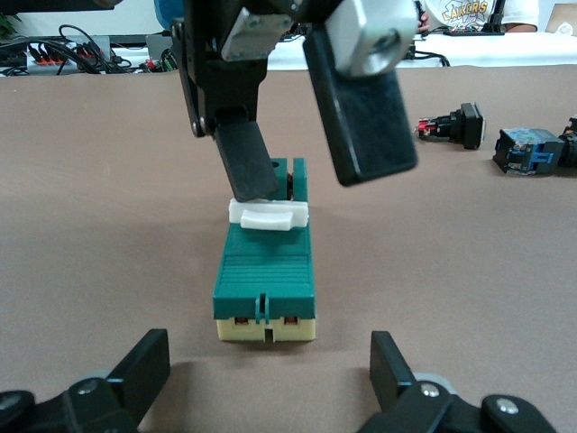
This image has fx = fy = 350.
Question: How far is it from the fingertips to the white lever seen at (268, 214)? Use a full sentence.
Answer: Right now, the white lever seen at (268, 214) is 65 mm from the gripper tips.

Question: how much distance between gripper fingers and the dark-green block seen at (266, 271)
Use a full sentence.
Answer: The gap between the jaw tips and the dark-green block seen at (266, 271) is about 40 mm.

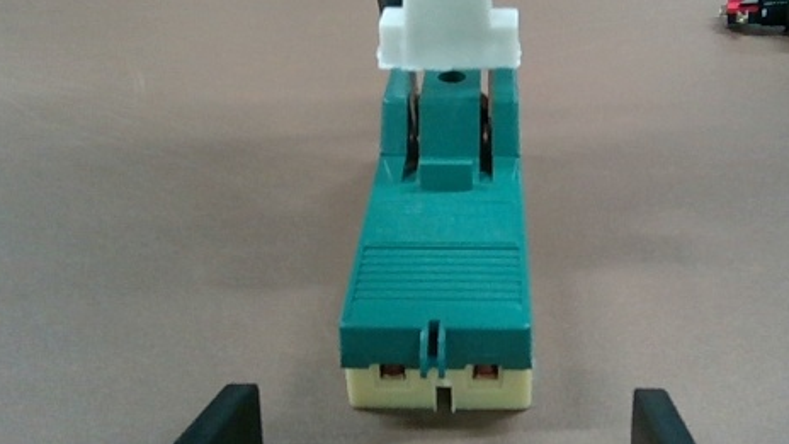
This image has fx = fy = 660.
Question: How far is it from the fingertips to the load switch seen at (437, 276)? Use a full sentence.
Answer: Right now, the load switch seen at (437, 276) is 40 mm from the gripper tips.

